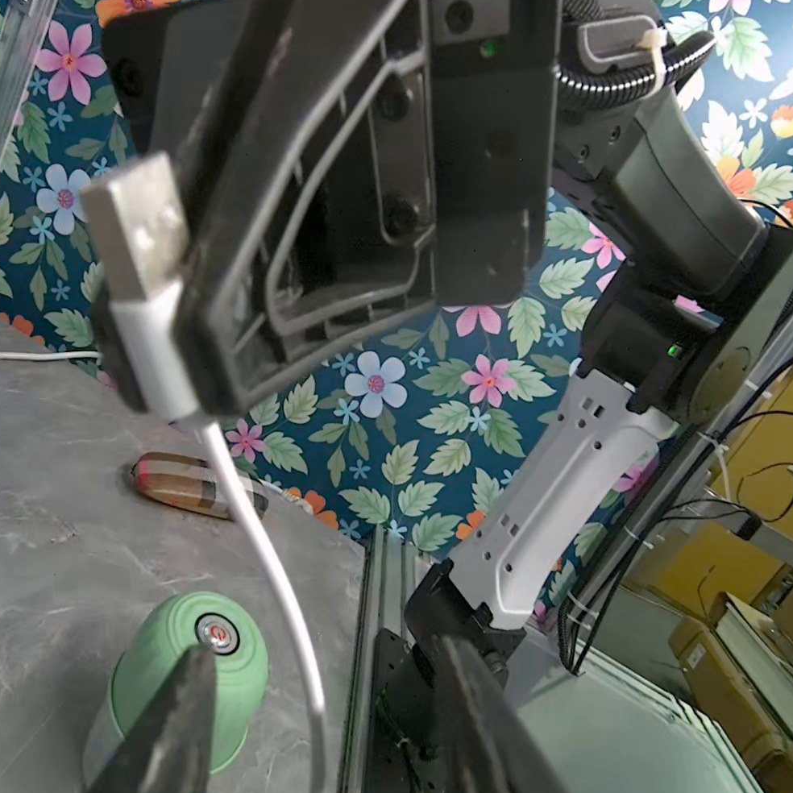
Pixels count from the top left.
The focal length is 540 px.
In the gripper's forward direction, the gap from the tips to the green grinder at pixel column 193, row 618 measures 161 millimetres.
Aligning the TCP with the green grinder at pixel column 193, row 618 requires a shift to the left.
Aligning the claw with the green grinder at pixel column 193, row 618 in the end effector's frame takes 85 millimetres to the left and 185 millimetres down.
